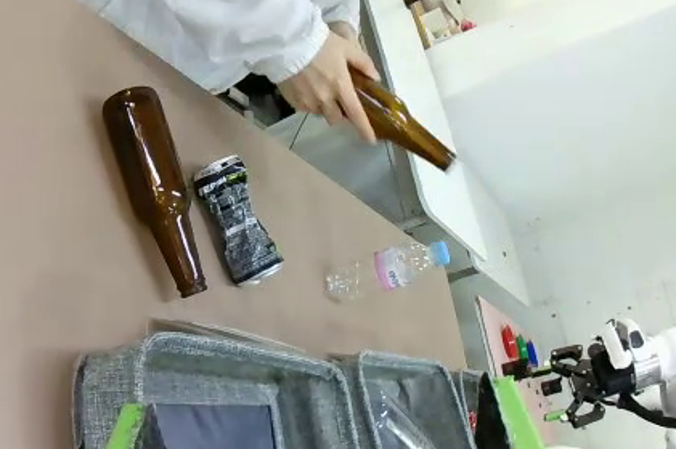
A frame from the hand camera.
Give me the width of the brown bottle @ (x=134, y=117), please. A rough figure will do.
About 0.05 metres, judging by the image.

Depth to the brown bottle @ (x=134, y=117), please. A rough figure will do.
It's 0.49 metres away.

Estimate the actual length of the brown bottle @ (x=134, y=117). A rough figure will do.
Around 0.19 metres, longest side.

